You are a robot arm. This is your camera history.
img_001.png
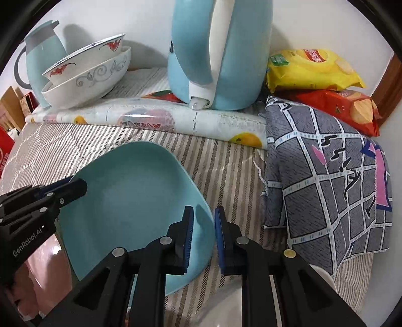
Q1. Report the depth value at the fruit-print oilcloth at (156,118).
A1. 167 millimeters.

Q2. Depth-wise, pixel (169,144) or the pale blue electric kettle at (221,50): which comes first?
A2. The pale blue electric kettle at (221,50).

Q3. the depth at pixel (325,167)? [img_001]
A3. 121 millimeters.

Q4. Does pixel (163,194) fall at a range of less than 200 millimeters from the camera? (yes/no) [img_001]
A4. Yes.

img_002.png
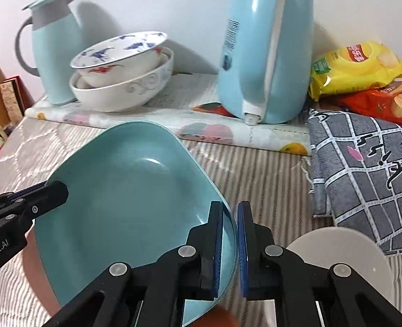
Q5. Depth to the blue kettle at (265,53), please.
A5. 190 millimeters.

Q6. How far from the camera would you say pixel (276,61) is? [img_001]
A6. 172 millimeters.

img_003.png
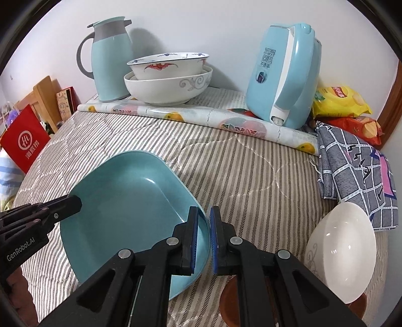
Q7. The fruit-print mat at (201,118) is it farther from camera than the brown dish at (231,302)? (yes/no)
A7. Yes.

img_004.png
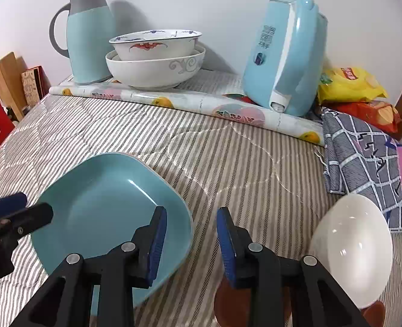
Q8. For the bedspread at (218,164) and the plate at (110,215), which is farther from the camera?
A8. The bedspread.

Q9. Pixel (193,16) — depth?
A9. 326 millimeters.

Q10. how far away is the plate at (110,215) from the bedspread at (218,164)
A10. 144 millimeters.

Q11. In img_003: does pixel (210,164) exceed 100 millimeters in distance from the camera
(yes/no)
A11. Yes.

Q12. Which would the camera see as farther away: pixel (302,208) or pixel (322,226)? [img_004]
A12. Pixel (302,208).

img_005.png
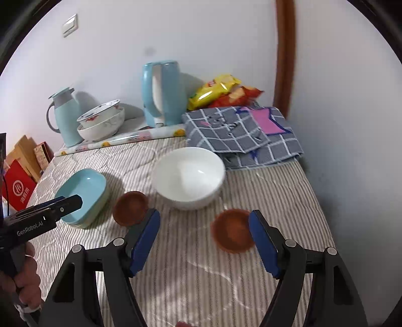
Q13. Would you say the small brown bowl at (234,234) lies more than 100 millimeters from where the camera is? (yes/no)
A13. Yes.

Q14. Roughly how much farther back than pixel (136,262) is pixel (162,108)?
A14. 341 millimeters.

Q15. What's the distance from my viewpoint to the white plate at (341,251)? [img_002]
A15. 166 millimeters.

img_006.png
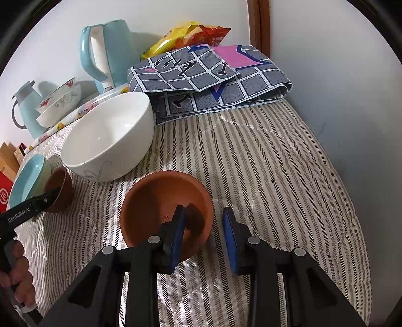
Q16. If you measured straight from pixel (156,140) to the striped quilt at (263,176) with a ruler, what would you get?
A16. 138 millimeters.

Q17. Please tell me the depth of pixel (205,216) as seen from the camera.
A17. 104 millimeters.

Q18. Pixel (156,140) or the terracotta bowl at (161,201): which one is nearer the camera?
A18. The terracotta bowl at (161,201).

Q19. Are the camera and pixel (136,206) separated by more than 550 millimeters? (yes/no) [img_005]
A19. No.

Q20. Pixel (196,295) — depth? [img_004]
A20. 142 millimeters.

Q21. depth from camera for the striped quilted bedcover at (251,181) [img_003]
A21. 210 millimeters.

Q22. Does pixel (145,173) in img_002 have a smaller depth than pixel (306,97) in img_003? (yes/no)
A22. Yes.

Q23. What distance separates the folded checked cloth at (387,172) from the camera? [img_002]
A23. 206 millimeters.

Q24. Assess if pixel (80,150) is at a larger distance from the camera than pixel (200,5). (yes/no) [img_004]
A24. No.

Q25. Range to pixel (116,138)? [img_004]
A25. 256 millimeters.

